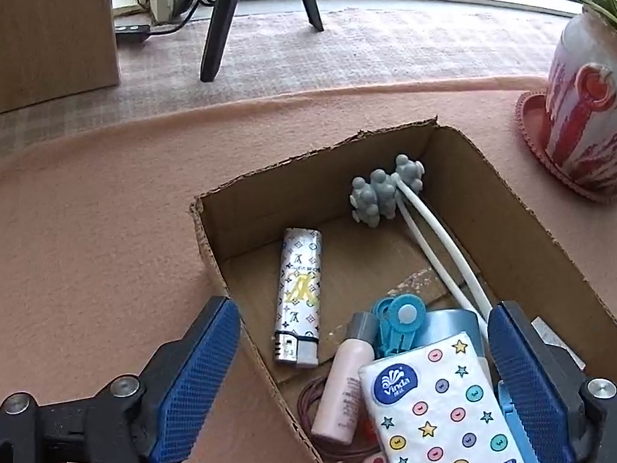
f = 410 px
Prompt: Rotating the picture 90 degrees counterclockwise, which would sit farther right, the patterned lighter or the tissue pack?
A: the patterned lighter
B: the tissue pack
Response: B

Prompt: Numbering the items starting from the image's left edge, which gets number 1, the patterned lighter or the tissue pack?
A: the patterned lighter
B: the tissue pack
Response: A

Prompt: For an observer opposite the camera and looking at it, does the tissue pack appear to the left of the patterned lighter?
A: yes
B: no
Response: A

